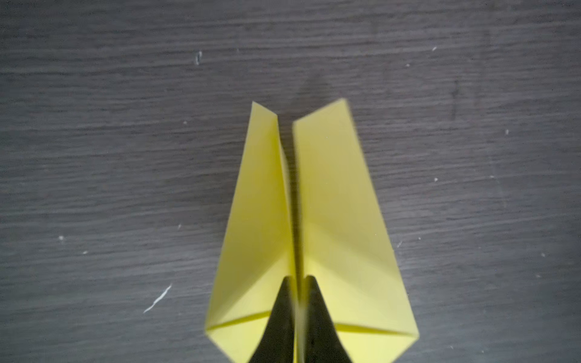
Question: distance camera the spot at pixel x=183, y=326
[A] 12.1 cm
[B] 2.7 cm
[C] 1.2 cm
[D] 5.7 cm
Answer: [A]

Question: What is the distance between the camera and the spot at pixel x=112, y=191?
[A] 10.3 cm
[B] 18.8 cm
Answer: [A]

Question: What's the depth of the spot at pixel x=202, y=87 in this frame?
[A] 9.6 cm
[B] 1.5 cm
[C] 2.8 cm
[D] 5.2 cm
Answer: [A]

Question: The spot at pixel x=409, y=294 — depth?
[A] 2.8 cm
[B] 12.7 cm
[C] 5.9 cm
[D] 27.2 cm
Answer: [B]

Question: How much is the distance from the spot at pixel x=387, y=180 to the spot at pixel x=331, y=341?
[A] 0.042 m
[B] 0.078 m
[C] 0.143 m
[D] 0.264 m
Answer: [B]

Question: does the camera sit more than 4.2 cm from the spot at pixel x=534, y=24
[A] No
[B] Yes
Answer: [B]

